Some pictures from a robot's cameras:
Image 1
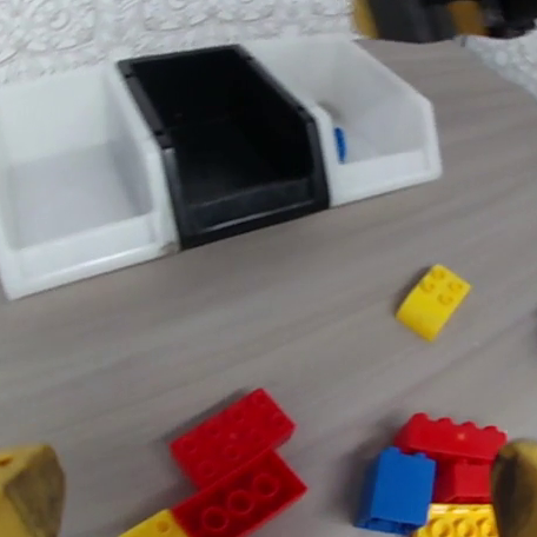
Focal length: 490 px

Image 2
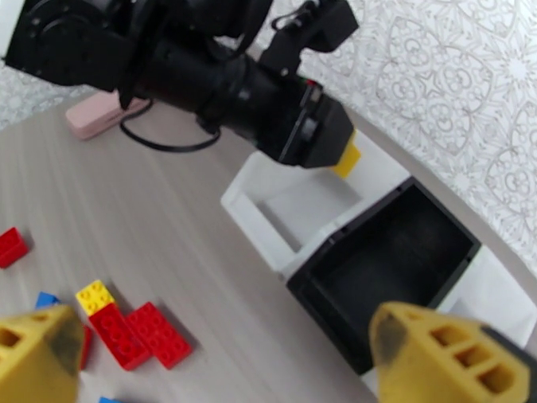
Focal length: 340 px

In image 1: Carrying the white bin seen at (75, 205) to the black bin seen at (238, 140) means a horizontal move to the right in the frame.
